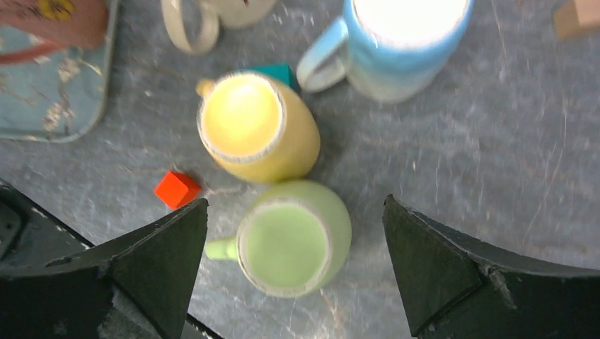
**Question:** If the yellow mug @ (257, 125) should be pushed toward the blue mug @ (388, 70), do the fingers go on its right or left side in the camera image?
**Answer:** left

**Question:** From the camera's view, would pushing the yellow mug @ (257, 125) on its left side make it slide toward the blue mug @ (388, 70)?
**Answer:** yes

